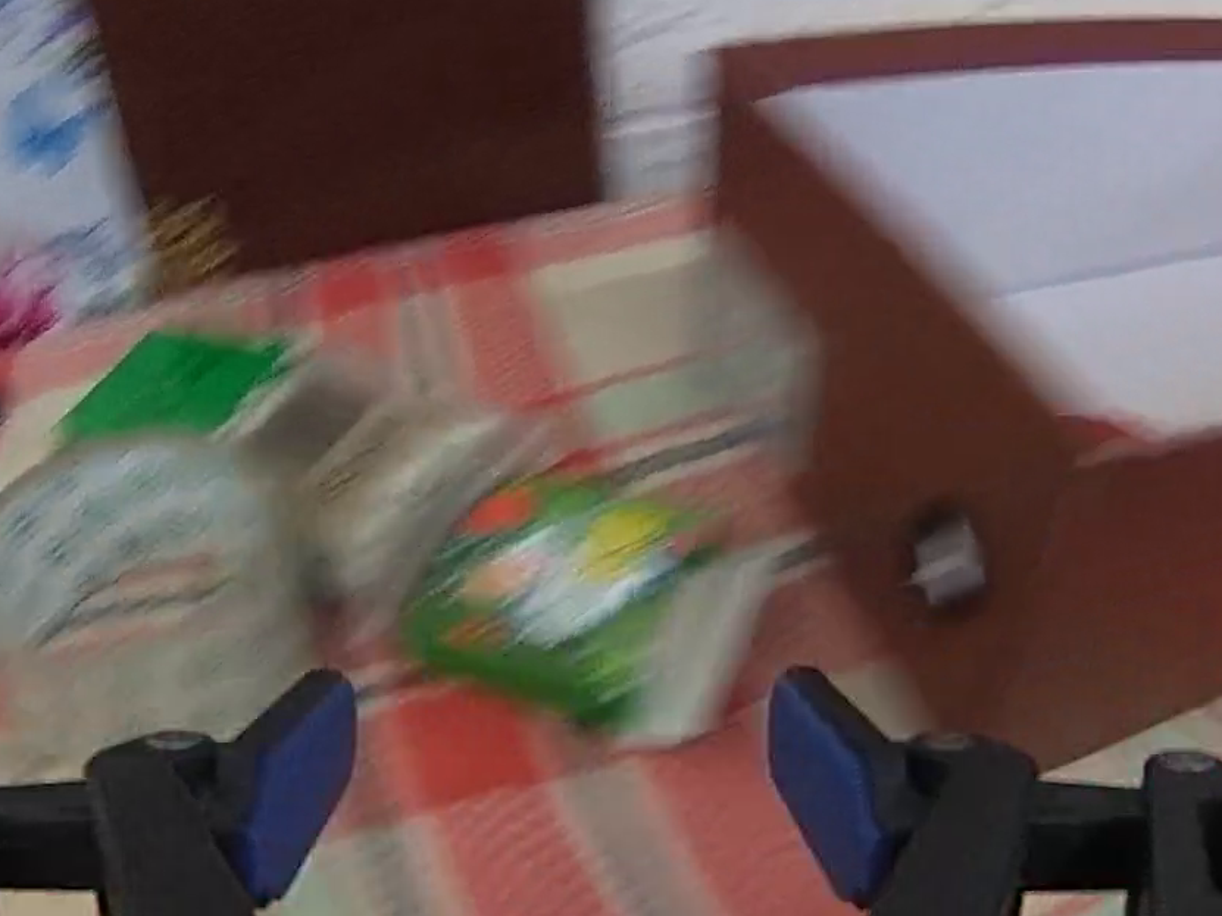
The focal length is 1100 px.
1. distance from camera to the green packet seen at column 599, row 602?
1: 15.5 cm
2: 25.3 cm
2
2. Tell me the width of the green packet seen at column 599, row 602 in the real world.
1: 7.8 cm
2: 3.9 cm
1
